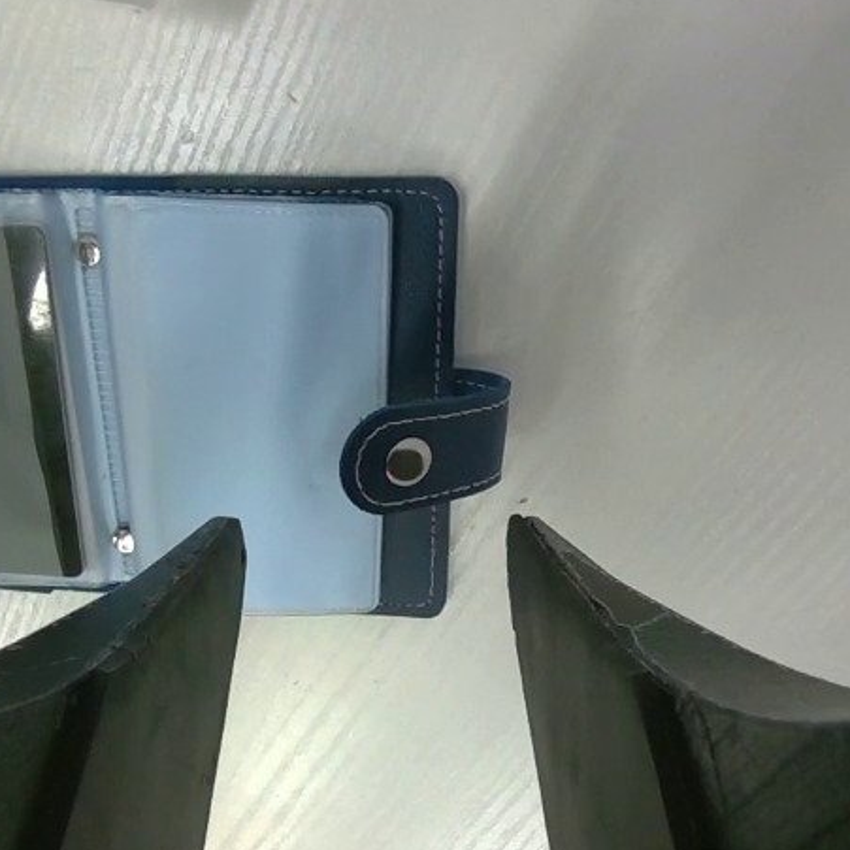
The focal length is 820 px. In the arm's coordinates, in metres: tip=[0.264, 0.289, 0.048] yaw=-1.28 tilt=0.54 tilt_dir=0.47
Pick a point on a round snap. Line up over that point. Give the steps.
Round snap: pixel (409, 458)
Going straight down, the gripper lands at: (374, 523)
Gap right in the image ≈ 0.006 m
Gap up in the image ≈ 0.013 m
Image right, in the arm's axes = (cos(yaw), sin(yaw)) = (cos(-1.28), sin(-1.28)) = (0.287, -0.958)
Image up, in the arm's axes = (-sin(yaw), cos(yaw)) = (0.958, 0.287)
Move = gap right * image right + gap up * image up = 0.006 * (0.287, -0.958) + 0.013 * (0.958, 0.287) = (0.014, -0.002) m
Goal = tip + move = (0.264, 0.289) + (0.014, -0.002) = (0.278, 0.287) m
Distance to move = sqrt(0.014^2 + (-0.002)^2) = 0.014 m
Lined up to begin with (within 0.02 m)? 0.014 < 0.02, so yes
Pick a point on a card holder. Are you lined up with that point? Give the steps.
Card holder: pixel (98, 359)
Going straight down, the gripper lands at: (374, 523)
Gap right in the image ≈ -0.068 m
Gap up in the image ≈ 0.021 m
Image right, in the arm's axes = (cos(yaw), sin(yaw)) = (cos(-1.28), sin(-1.28)) = (0.287, -0.958)
Image up, in the arm's axes = (-sin(yaw), cos(yaw)) = (0.958, 0.287)
Move = gap right * image right + gap up * image up = -0.068 * (0.287, -0.958) + 0.021 * (0.958, 0.287) = (0.001, 0.071) m
Goal = tip + move = (0.264, 0.289) + (0.001, 0.071) = (0.265, 0.360) m
Distance to move = sqrt(0.001^2 + 0.071^2) = 0.071 m
Lined up (within 0.02 m)? 0.071 >= 0.02, so no
